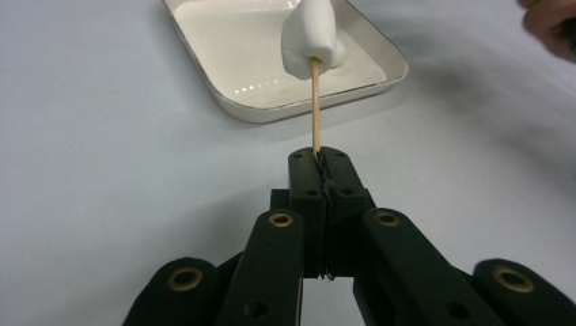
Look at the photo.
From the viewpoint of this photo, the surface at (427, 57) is twenty-seven centimetres away.
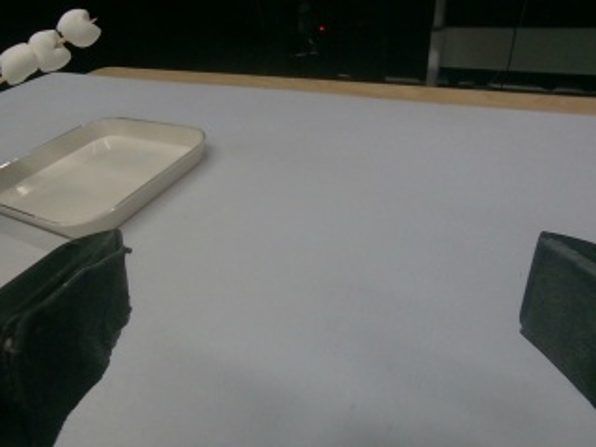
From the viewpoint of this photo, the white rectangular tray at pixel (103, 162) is thirty-six centimetres away.
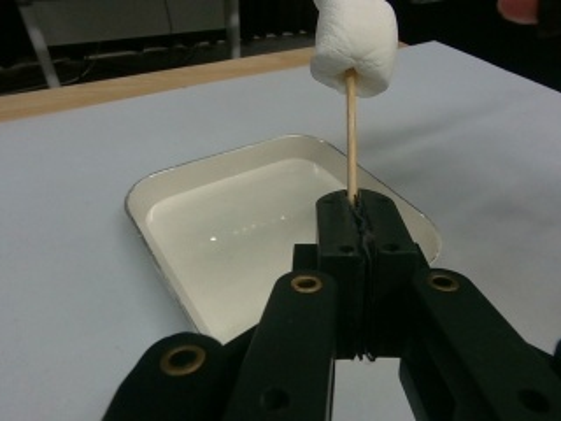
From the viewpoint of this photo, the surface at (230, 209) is twenty-five centimetres away.
